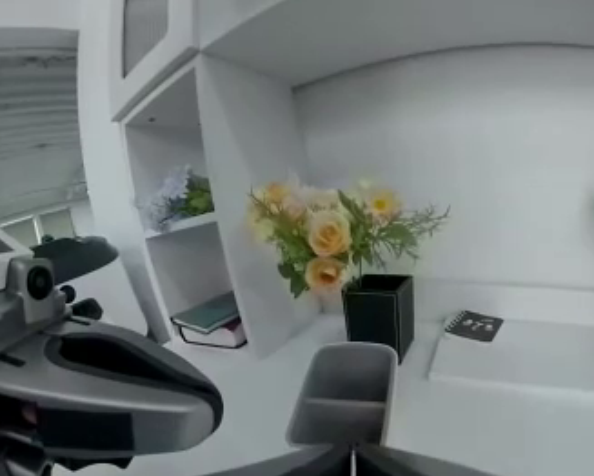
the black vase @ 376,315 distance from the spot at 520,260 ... 29 cm
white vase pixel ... white vase not visible
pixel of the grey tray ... 346,391
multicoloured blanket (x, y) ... not in frame
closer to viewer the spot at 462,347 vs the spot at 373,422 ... the spot at 373,422
